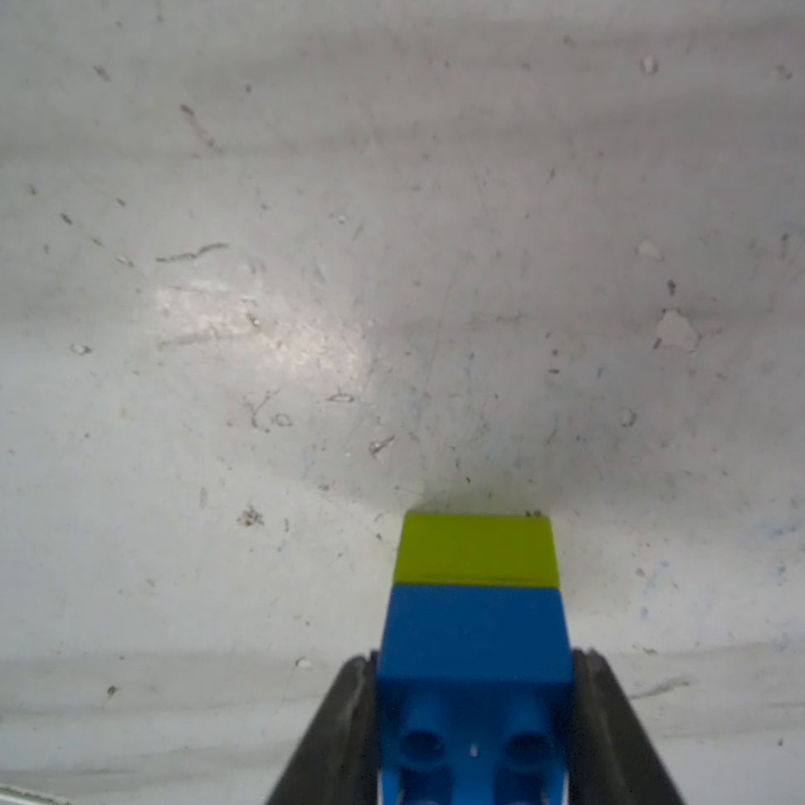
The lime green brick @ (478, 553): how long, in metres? 0.030
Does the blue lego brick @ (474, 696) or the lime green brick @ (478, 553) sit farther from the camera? lime green brick
